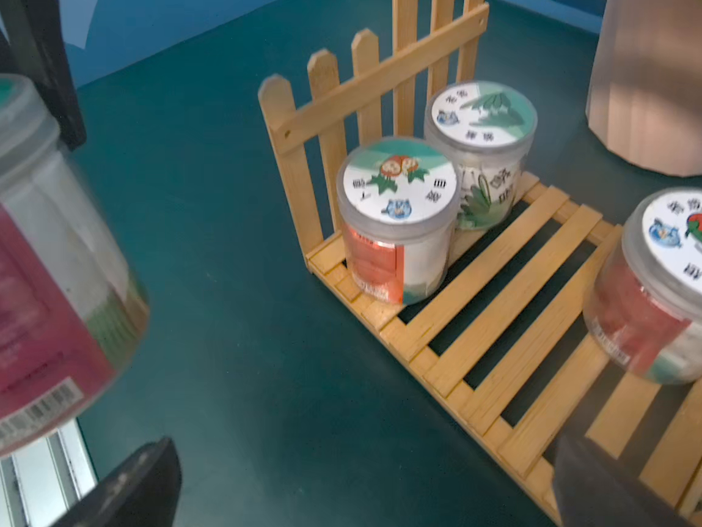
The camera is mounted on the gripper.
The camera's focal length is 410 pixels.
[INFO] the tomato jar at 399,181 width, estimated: 73mm
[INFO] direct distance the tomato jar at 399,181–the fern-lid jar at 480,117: 93mm
